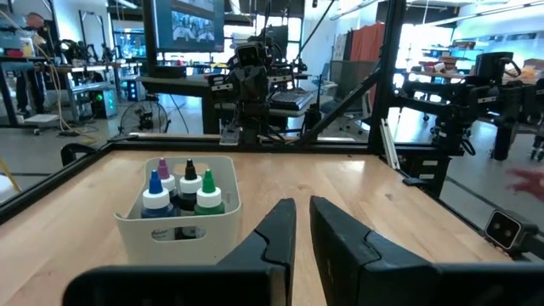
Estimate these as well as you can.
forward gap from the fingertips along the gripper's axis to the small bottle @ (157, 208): 16 cm
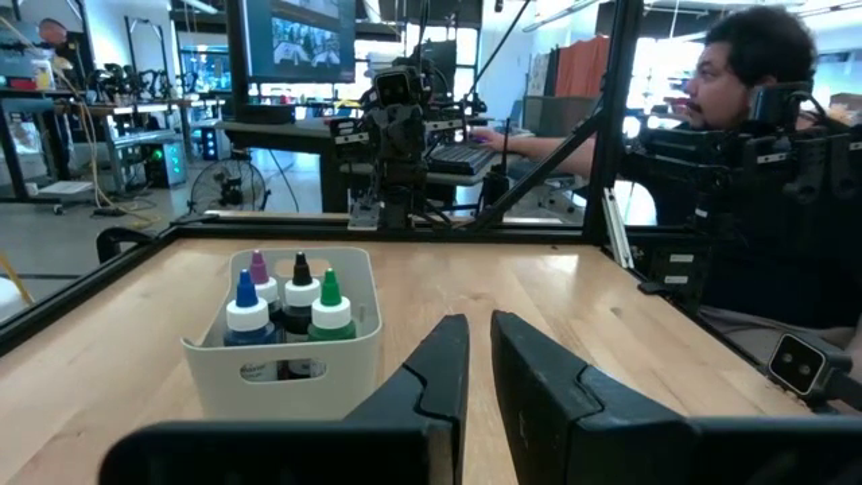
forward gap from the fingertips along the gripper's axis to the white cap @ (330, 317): 17 cm
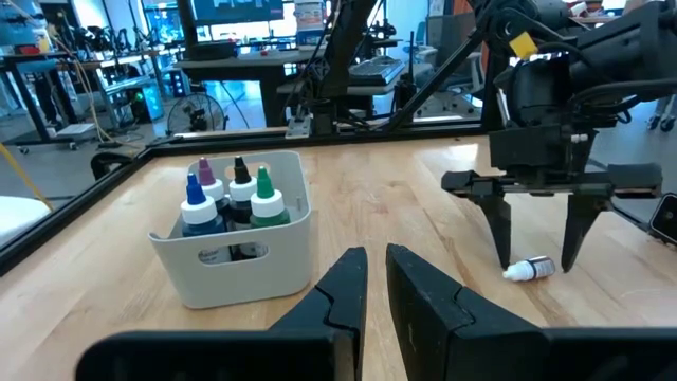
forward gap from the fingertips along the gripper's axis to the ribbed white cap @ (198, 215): 16 cm
